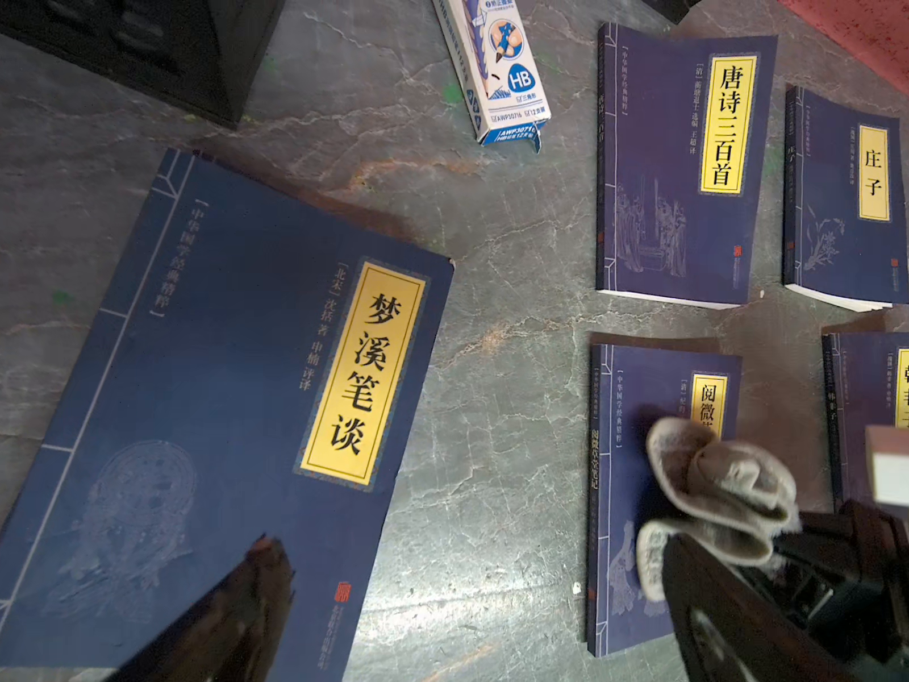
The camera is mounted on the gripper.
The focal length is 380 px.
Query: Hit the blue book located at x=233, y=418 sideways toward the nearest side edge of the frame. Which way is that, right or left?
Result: Left
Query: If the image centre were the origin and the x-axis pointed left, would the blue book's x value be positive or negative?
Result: Positive
